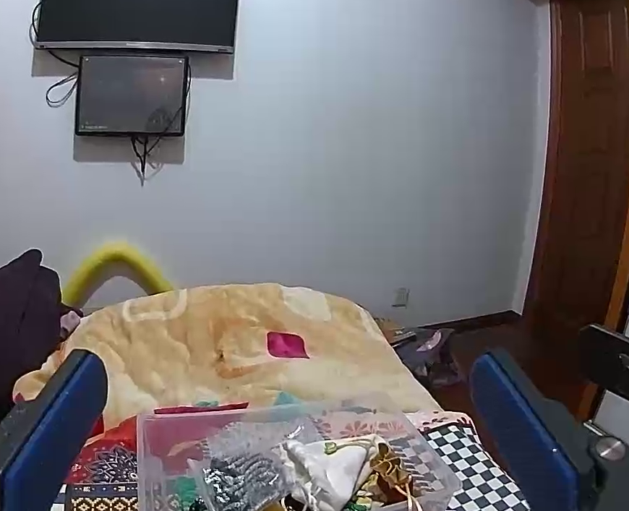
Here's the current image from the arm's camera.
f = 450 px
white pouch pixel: (334, 466)
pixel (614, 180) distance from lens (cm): 178
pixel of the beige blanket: (233, 332)
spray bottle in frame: 0
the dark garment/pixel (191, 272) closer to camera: dark garment
